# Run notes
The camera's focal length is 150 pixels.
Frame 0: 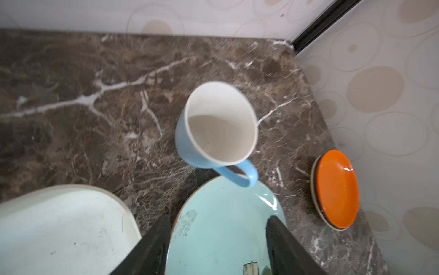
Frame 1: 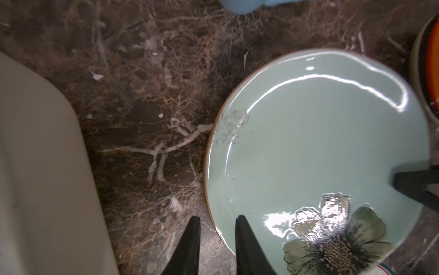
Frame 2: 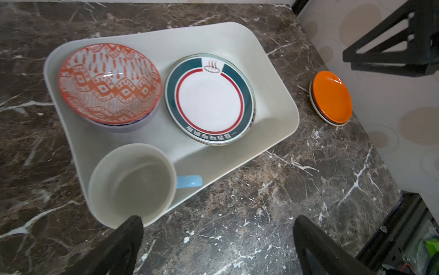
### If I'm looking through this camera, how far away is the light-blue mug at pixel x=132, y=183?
25.4 centimetres.

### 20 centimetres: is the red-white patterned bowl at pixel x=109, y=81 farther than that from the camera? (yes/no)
Yes.

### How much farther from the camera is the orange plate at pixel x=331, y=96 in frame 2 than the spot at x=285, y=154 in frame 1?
30.8 centimetres.

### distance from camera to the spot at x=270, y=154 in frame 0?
31.1 centimetres.

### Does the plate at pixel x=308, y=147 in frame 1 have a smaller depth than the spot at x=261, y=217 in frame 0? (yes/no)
Yes.

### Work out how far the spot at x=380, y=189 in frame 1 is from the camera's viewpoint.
15.1 centimetres.

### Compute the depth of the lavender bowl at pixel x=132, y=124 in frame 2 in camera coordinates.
21.6 centimetres.

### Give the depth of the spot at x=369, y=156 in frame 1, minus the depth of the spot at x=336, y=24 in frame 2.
-38.5 centimetres.

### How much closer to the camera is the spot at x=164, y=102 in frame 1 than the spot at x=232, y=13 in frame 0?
16.8 centimetres.

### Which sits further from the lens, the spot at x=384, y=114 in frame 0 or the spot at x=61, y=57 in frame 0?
The spot at x=384, y=114 in frame 0.

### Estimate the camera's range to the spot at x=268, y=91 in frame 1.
12.7 centimetres.

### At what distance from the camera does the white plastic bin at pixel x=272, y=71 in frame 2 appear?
32.8 centimetres.

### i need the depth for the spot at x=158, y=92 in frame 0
24.2 centimetres.

